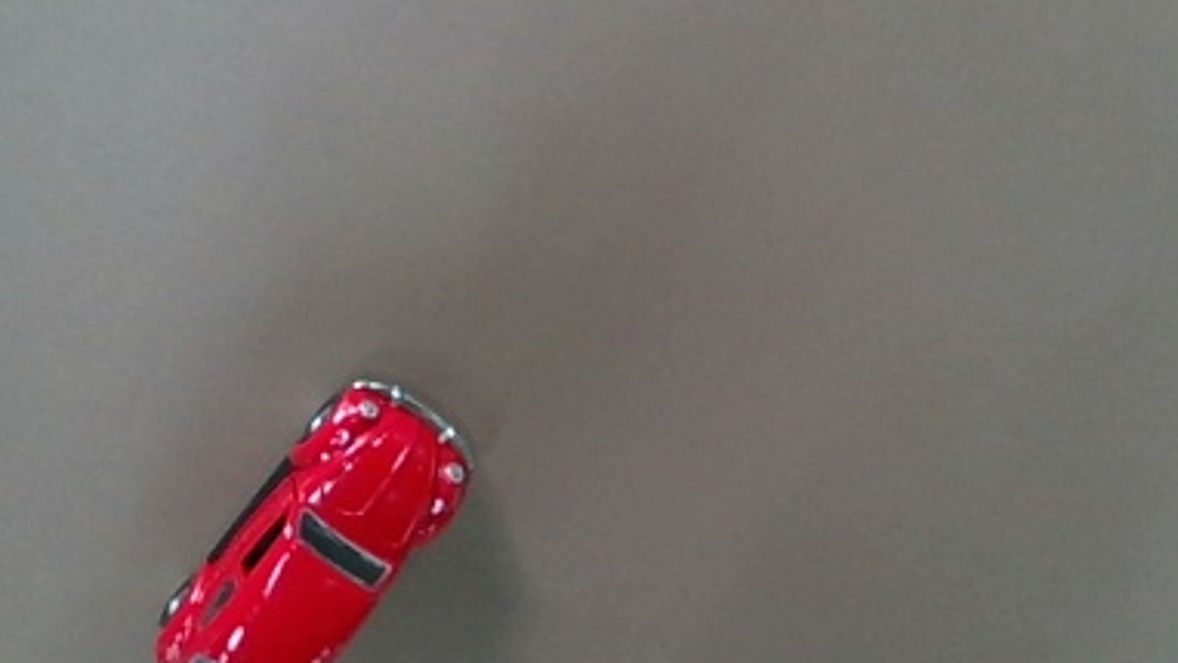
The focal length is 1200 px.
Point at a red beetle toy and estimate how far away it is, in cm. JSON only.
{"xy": [362, 491], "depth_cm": 32.3}
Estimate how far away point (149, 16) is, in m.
0.332
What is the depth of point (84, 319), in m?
0.344
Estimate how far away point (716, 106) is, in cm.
35.1
